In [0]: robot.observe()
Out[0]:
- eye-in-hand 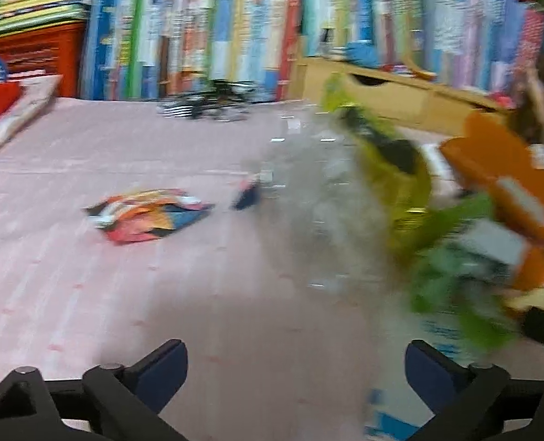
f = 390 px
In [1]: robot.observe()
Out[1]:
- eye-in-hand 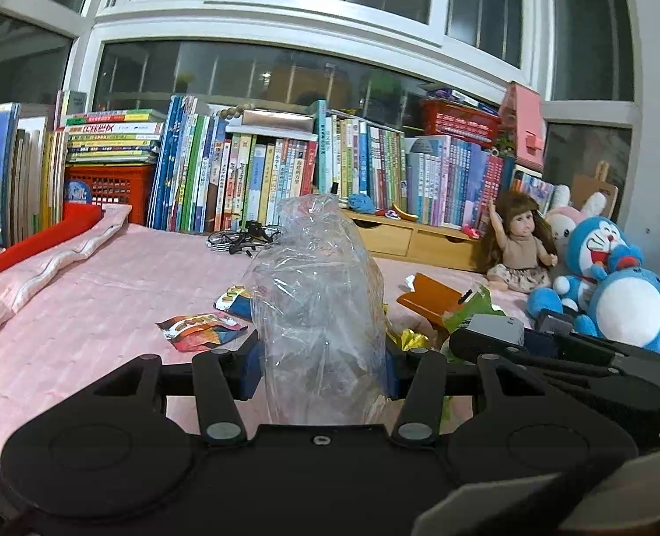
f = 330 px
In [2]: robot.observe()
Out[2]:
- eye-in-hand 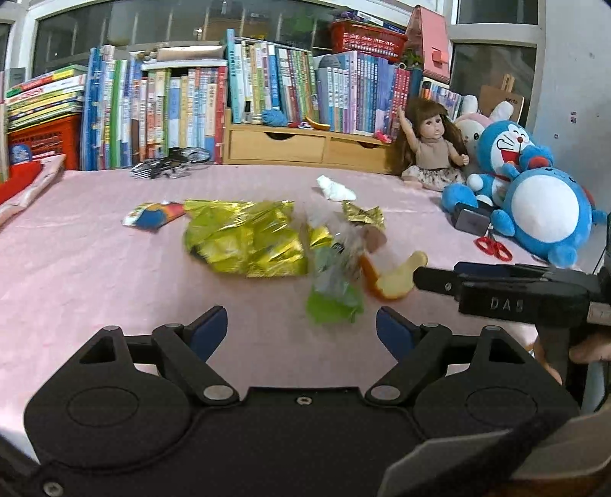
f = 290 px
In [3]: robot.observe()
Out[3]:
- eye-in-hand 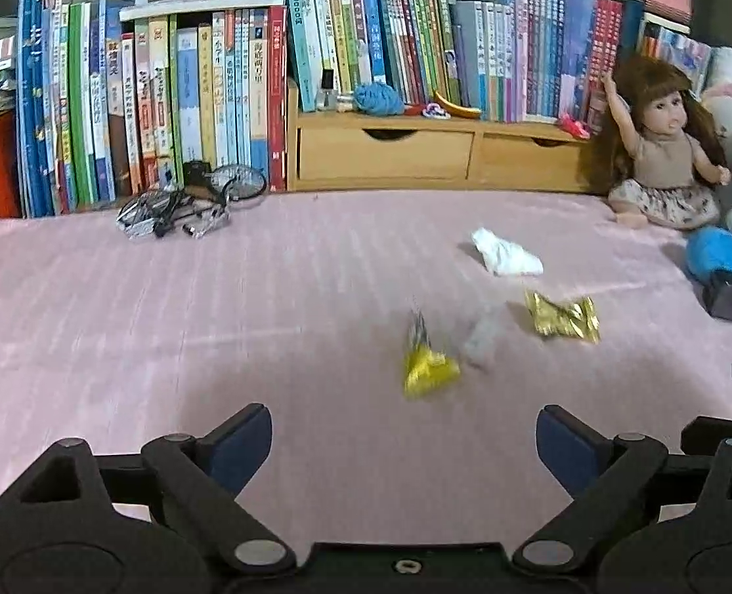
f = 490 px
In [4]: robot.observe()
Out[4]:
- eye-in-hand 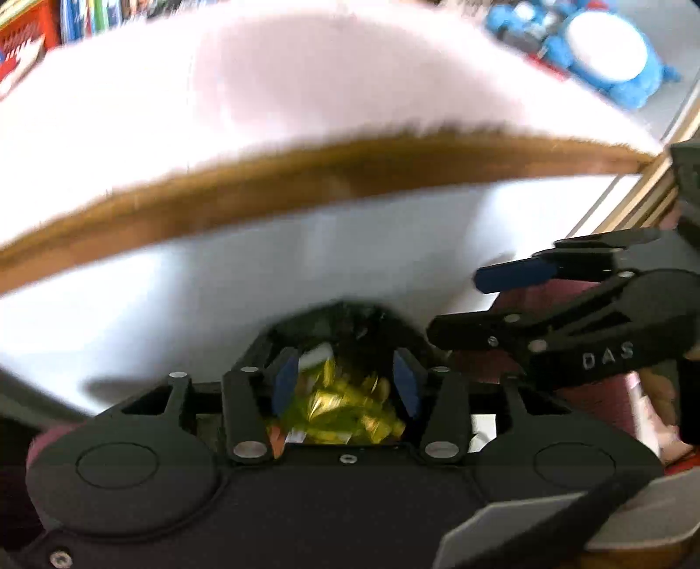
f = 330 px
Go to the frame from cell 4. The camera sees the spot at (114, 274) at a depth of 22.6 cm.
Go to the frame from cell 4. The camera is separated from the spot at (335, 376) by 41.3 cm.
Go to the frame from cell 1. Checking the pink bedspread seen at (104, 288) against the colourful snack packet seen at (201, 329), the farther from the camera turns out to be the pink bedspread.
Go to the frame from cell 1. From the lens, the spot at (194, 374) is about 8.4 cm away.
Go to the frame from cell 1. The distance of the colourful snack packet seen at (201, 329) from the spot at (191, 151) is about 47.9 cm.
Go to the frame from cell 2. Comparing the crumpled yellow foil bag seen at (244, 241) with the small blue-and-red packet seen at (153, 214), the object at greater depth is the small blue-and-red packet.
